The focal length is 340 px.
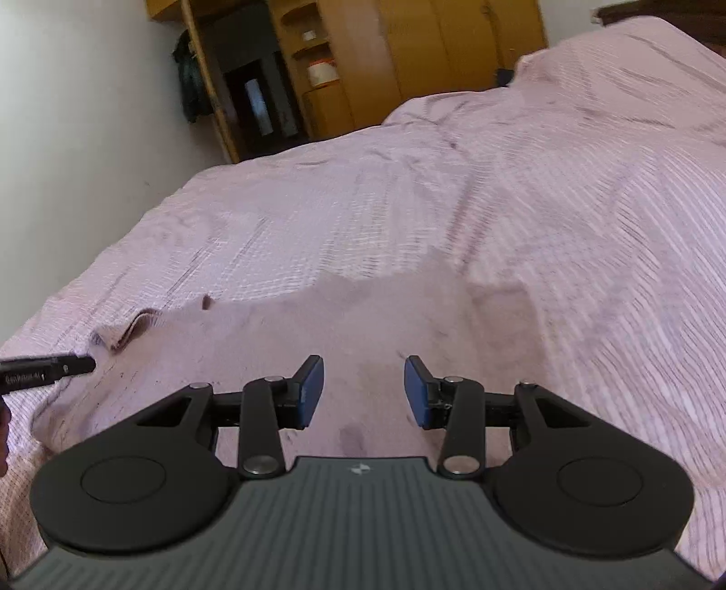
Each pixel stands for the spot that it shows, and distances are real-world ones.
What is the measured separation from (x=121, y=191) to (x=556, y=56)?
263.8 centimetres

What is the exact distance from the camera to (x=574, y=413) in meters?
0.069

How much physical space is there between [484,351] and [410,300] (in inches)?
3.36

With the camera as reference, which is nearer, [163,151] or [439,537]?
[439,537]

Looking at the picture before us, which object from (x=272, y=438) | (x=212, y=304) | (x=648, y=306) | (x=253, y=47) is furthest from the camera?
(x=253, y=47)

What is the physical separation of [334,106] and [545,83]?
75.08 inches

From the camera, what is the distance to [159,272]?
0.552m

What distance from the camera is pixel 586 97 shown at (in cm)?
65.7

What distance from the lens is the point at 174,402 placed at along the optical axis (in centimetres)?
7.6

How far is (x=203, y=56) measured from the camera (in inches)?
83.06

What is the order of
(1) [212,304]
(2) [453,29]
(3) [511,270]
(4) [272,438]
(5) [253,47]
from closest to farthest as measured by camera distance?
(4) [272,438]
(3) [511,270]
(1) [212,304]
(2) [453,29]
(5) [253,47]

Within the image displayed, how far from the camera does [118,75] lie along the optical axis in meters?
1.737

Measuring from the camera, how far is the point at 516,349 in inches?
8.03

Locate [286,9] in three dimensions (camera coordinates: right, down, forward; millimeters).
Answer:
(-712, -2529, 2214)

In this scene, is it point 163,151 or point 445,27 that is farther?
point 163,151

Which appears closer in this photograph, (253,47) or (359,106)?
(359,106)

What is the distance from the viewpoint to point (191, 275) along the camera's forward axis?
48.8 cm

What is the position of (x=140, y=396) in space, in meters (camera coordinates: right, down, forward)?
(-0.213, 0.102, 0.259)

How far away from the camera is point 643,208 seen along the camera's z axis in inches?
10.40

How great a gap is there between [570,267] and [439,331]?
0.135m

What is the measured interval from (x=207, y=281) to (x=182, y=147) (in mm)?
2835

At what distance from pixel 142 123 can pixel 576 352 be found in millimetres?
3030

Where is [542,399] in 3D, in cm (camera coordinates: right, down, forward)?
(4.8, 2.9, 7.8)
